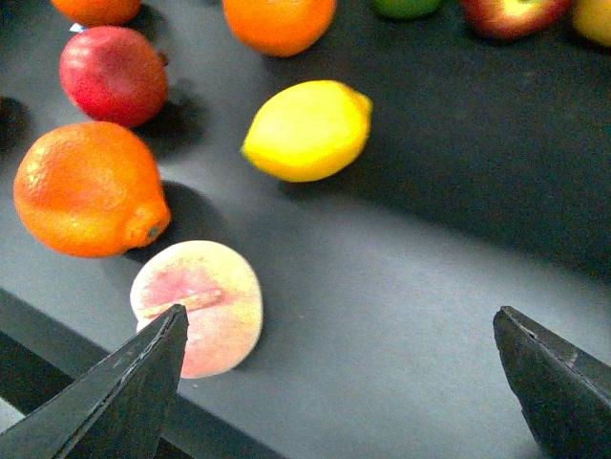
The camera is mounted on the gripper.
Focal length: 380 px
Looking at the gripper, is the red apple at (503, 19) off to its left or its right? right
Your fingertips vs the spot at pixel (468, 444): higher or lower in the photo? Higher.
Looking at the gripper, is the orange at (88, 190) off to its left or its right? left
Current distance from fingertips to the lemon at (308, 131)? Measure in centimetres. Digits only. 15.7
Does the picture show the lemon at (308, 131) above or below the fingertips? Above.
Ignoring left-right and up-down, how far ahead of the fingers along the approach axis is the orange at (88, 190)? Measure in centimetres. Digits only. 13.2
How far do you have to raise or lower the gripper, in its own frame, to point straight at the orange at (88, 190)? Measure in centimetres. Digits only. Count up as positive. -2.1
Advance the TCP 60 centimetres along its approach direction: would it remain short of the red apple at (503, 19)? No.
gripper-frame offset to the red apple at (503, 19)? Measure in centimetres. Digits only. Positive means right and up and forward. 13.5, 6.8, 24.0
